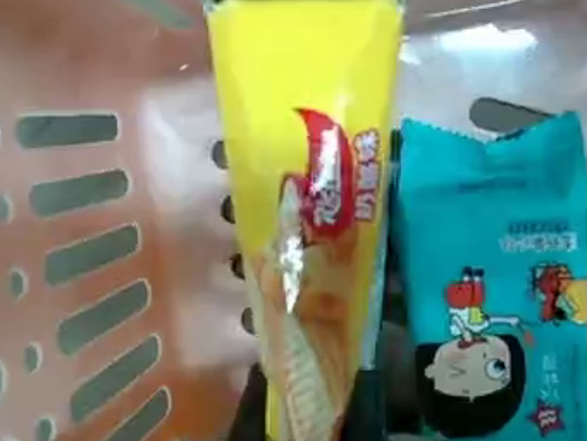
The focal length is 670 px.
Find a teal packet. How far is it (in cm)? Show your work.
Location: (489, 216)
Endpoints: (408, 309), (585, 306)
Size in pixels = sqrt((585 - 408)**2 + (309 - 306)**2) = 177 px
Real size ~ 4.6 cm
Distance from the camera = focal length * real size / size in pixels = 670 * 4.6 / 177 = 17.4 cm
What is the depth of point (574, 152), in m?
0.179
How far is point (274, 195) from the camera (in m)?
0.108
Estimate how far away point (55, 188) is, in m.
0.162
